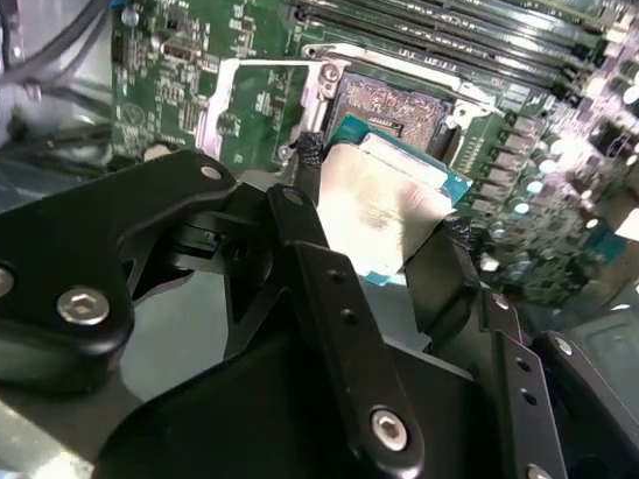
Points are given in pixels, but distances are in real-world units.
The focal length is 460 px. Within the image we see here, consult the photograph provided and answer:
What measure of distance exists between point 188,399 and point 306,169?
0.080m

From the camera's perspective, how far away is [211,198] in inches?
3.90

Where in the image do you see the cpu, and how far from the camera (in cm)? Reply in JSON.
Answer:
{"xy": [386, 208], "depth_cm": 14.6}

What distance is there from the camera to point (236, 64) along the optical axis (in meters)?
0.187

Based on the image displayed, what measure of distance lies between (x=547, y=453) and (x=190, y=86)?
0.229 meters

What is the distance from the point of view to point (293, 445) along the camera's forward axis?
6.2 centimetres

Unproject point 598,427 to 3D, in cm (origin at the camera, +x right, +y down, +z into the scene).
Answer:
(5.7, 3.8, 9.1)

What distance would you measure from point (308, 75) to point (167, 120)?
0.081 meters

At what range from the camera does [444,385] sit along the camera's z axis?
8.4 cm

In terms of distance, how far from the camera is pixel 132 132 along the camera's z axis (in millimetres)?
258

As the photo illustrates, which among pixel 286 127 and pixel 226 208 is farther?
pixel 286 127

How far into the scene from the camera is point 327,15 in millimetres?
216

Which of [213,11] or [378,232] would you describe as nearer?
[378,232]

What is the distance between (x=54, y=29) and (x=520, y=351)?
268 mm

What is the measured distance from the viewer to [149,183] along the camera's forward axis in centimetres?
9.2

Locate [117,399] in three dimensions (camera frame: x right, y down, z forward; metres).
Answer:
(-0.028, 0.022, 0.064)

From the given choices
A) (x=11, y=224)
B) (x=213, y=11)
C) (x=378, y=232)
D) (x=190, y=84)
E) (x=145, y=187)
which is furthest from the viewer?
(x=190, y=84)

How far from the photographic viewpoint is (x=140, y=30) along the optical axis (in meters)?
0.227
